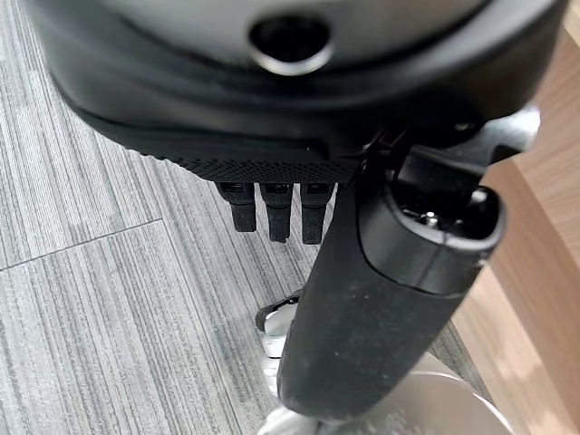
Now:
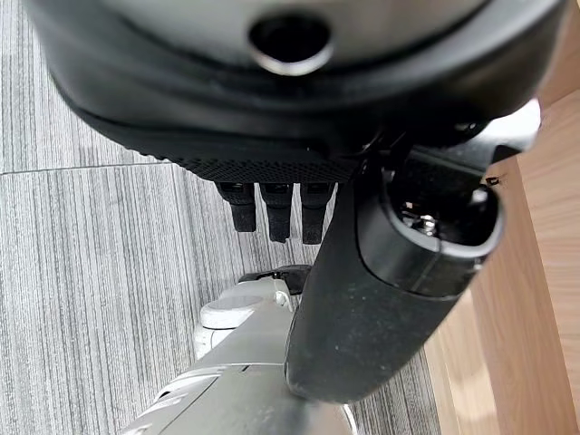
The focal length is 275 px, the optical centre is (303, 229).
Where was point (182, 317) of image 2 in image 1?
[207, 370]
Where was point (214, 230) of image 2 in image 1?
[219, 273]
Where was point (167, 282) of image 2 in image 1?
[183, 337]
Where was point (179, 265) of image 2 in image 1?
[193, 317]
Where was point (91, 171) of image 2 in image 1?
[86, 246]
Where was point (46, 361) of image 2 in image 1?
out of view
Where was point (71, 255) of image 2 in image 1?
[81, 335]
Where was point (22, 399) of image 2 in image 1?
out of view
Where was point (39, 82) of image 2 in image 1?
[17, 174]
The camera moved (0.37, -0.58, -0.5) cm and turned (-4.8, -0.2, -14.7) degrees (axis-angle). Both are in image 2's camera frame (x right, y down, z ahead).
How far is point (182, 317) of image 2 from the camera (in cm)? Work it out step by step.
In image 1: (207, 370)
Lens distortion: small
Without the rotation = (207, 370) rotated by (4.8, 0.2, 14.7) degrees = (183, 315)
Parallax in y = 315 − 317 = -2 px, too small to triangulate
Depth ≈ 53.9 cm
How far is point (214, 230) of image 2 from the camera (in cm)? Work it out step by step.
In image 1: (219, 273)
Lens distortion: small
Without the rotation = (219, 273) rotated by (4.8, 0.2, 14.7) degrees = (215, 227)
Parallax in y = 227 − 230 = -3 px, too small to triangulate
Depth ≈ 57.5 cm
